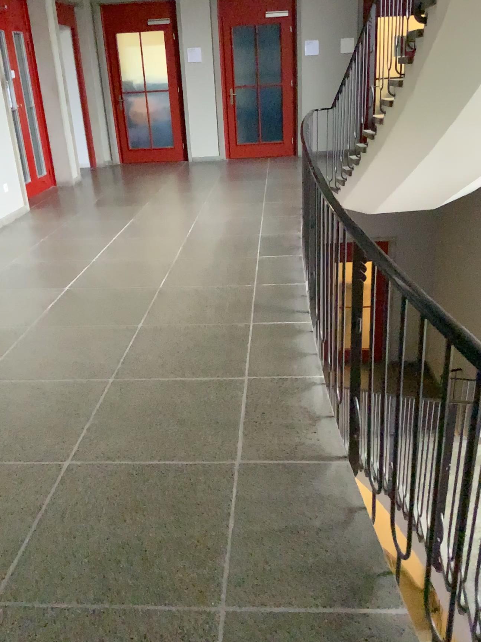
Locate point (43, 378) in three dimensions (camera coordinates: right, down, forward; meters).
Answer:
(-1.01, 0.29, 3.04)

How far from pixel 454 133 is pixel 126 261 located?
8.97 feet

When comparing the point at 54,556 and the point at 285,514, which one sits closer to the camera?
the point at 54,556

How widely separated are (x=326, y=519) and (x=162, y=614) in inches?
24.8

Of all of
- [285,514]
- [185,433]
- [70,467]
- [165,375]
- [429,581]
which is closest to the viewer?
[429,581]

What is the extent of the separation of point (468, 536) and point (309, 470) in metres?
0.59

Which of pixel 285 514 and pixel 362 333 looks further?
pixel 285 514

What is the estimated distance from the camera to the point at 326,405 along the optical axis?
106 inches

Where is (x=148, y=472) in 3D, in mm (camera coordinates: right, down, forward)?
(-355, 587, 2303)

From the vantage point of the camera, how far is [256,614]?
170 cm

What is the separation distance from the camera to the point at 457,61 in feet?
12.0

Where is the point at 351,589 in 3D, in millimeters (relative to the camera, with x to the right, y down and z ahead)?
(327, 789, 1763)

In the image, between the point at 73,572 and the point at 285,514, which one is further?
the point at 285,514

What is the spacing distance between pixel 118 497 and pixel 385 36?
165 inches

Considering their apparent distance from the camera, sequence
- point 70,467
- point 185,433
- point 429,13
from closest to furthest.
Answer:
point 70,467
point 185,433
point 429,13

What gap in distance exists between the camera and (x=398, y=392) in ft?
6.03

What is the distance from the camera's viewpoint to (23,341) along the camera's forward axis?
3448 mm

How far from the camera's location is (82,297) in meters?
4.07

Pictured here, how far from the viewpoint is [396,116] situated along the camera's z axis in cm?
453

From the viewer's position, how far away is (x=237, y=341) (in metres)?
3.35

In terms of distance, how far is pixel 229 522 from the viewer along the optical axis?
2.04 m

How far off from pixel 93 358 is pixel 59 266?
68.2 inches

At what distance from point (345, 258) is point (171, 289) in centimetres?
199
